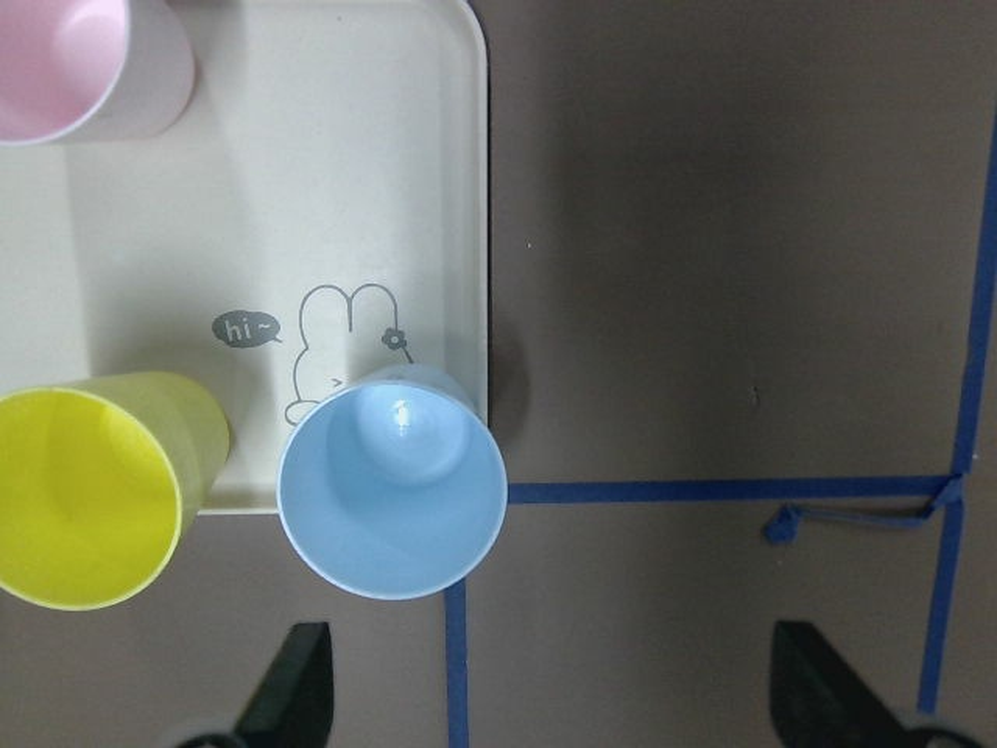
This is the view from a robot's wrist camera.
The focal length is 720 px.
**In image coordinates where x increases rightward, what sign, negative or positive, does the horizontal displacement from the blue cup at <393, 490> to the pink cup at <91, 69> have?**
negative

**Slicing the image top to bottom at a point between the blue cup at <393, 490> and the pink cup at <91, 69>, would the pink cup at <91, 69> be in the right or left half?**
left

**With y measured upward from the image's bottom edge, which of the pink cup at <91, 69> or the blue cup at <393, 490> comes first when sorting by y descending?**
the pink cup

